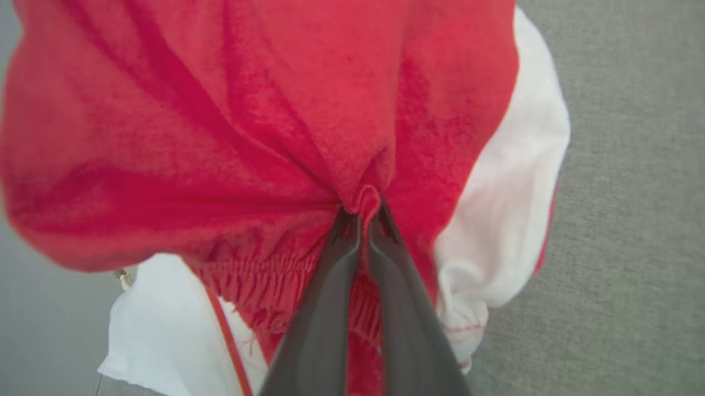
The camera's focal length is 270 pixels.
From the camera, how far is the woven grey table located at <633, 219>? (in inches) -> 4.2 in
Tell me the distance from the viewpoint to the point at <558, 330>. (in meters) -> 0.103 m
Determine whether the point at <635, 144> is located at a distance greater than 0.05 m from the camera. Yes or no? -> yes
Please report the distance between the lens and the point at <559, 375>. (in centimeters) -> 9.9 cm
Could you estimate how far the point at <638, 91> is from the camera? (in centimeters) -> 12.1 cm
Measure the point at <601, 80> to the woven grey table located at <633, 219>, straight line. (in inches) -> 2.7 in
